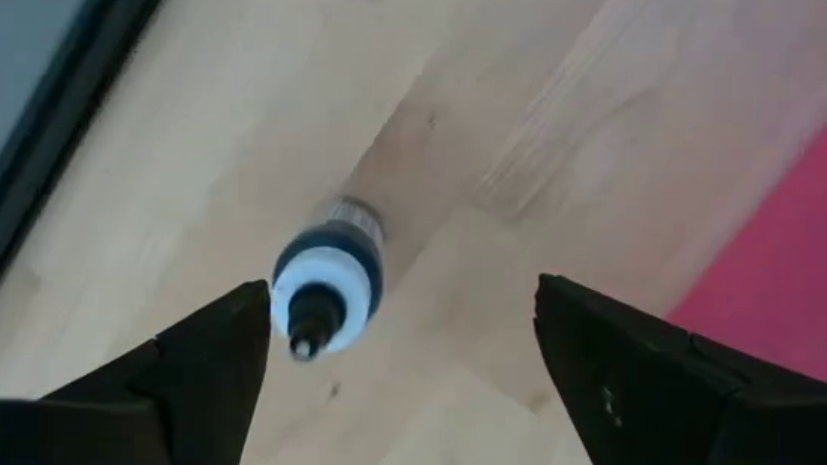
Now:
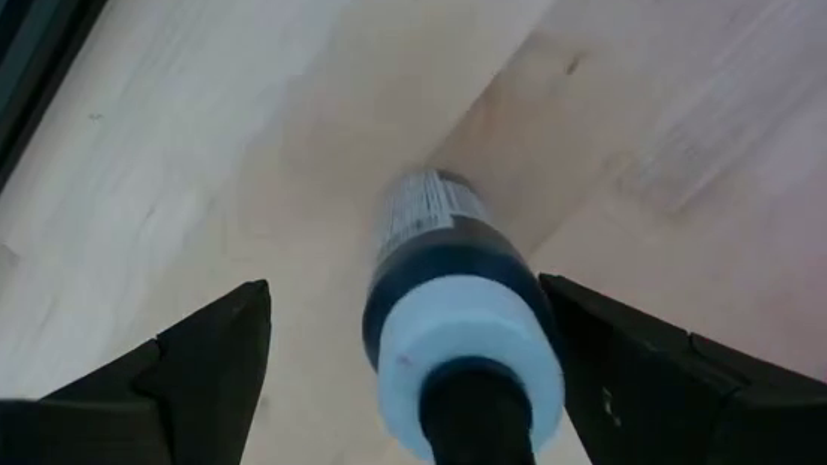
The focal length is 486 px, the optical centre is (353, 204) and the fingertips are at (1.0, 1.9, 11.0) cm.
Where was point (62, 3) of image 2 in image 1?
[81, 95]
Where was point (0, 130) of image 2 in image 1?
[35, 184]
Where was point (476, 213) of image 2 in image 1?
[368, 226]
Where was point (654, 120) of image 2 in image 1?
[491, 154]
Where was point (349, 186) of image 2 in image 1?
[285, 212]
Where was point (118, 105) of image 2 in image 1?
[118, 162]
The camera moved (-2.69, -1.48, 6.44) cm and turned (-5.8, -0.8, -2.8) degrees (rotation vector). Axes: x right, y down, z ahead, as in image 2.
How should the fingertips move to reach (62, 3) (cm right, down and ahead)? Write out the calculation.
Match in image 1: (81, 95)
Lens distortion: small
Without the rotation = (81, 95) rotated by (5.8, 0.8, 2.8) degrees = (89, 30)
Shift in x = 89 - 62 = 27 px
Pixels from centre = 89 - 353 = -264 px
Depth = (focal length * move right - pixels from centre * move ahead) / shift = (486 * (-2.69) - (-264) * 6.44) / 27 = (-1307.34 - (-1700.16)) / 27 = 392.82 / 27 = 14.5 cm
Right of the camera ≈ -8.9 cm
Down from the camera ≈ -6.0 cm
From the fingertips = (right, down, depth) - fingertips = (-8.9, -6.0, 14.5) - (1.0, 1.9, 11.0) = (-9.9, -7.9, 3.5) cm
Between the fingers? no
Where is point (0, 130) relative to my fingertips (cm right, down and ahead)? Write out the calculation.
Match in image 1: (35, 184)
Lens distortion: small
Without the rotation = (35, 184) rotated by (5.8, 0.8, 2.8) degrees = (44, 119)
Shift in x = 44 - 0 = 44 px
Pixels from centre = 44 - 353 = -309 px
Depth = (focal length * move right - pixels from centre * move ahead) / shift = (486 * (-2.69) - (-309) * 6.44) / 44 = (-1307.34 - (-1989.96)) / 44 = 682.62 / 44 = 15.5 cm
Right of the camera = (x - centre x) * depth / focal length = (0 - 353) * 15.5 / 486 = -11.3 cm
Down from the camera = (y - centre y) * depth / focal length = (130 - 204) * 15.5 / 486 = -2.4 cm
From the fingertips = (right, down, depth) - fingertips = (-11.3, -2.4, 15.5) - (1.0, 1.9, 11.0) = (-12.3, -4.3, 4.5) cm
Between the fingers? no
